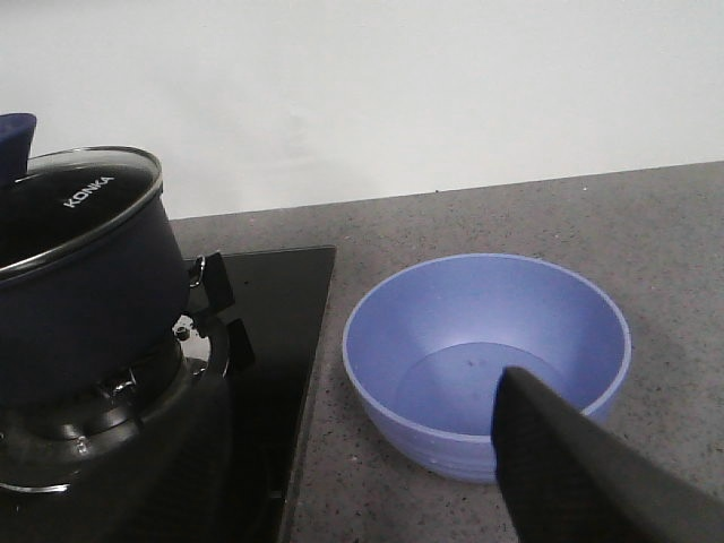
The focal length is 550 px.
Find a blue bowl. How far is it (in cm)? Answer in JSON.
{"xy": [433, 334], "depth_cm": 37.5}
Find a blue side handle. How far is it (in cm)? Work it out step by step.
Location: (16, 125)
Edges: (18, 113), (18, 178)
Apparent span = 178 - 113 = 65 px
Real span ≈ 3.8 cm
Depth = focal length · real span / apparent span = 550 · 3.8 / 65 = 32.2 cm
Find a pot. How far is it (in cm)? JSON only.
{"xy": [94, 277], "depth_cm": 29.2}
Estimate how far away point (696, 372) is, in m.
0.344
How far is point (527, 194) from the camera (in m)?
0.565
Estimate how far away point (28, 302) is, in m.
0.276
